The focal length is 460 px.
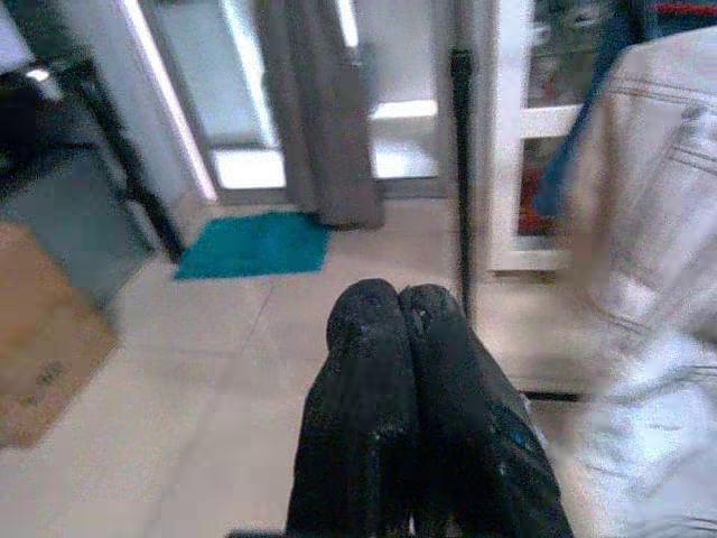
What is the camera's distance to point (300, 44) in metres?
1.076

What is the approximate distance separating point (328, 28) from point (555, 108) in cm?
53.4

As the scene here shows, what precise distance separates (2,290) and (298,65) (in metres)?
0.807

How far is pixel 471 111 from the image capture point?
524mm

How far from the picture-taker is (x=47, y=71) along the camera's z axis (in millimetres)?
973

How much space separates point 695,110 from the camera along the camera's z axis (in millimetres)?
301

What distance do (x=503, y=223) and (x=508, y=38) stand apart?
0.390 meters

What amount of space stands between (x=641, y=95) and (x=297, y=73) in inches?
37.11

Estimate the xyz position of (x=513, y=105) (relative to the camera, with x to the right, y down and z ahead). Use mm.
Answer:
(293, -318, 882)

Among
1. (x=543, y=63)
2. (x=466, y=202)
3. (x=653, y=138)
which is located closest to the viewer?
(x=653, y=138)

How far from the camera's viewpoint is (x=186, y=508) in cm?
84.6

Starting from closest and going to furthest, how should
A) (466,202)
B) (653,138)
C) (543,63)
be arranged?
(653,138)
(466,202)
(543,63)

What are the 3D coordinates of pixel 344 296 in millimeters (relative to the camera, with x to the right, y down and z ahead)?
(-4, 5, 92)

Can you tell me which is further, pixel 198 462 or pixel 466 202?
pixel 198 462

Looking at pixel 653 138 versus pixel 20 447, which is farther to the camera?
pixel 20 447

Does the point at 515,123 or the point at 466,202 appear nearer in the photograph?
the point at 466,202

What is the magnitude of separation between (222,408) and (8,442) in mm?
431

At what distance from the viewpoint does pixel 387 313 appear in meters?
0.079

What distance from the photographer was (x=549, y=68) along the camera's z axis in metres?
0.874

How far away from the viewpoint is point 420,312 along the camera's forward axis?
8.1 centimetres

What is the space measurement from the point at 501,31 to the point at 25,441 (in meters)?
1.251

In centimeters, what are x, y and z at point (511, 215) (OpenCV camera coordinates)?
(33.5, -12.1, 102.7)

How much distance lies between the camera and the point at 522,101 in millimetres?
874
